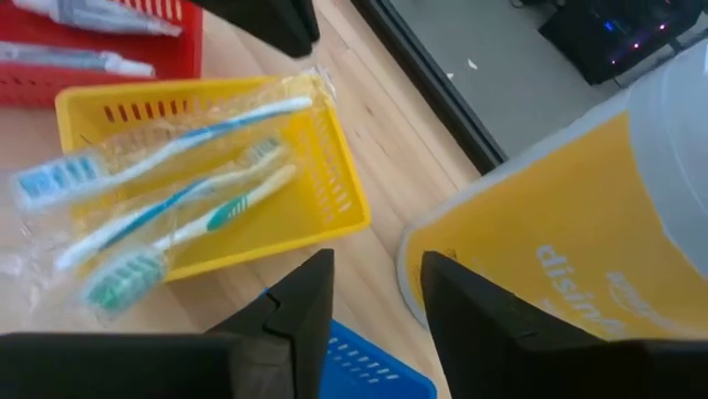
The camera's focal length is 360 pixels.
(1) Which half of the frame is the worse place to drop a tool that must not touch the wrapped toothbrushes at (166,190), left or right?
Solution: Left.
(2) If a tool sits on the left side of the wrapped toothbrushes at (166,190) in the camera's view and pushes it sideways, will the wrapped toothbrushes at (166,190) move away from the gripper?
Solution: No.
